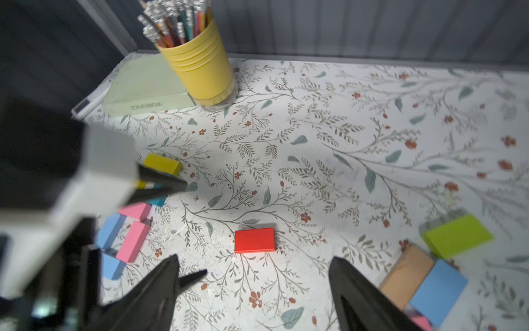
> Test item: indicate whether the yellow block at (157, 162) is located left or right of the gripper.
left
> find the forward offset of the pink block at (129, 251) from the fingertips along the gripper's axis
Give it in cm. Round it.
15 centimetres
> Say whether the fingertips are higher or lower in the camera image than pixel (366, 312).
higher
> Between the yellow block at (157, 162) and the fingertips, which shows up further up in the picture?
the yellow block at (157, 162)
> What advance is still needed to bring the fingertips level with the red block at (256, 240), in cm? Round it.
13 centimetres
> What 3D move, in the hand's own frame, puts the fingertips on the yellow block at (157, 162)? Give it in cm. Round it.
21 centimetres to the left, 9 centimetres down, 29 centimetres forward
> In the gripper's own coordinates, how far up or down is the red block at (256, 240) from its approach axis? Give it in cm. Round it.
13 centimetres down
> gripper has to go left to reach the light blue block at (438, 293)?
no
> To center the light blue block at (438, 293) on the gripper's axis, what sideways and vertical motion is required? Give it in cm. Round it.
20 centimetres to the right, 12 centimetres down
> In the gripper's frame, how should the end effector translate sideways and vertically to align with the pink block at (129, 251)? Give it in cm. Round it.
22 centimetres to the left, 18 centimetres down
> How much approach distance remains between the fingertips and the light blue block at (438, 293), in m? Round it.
0.06 metres
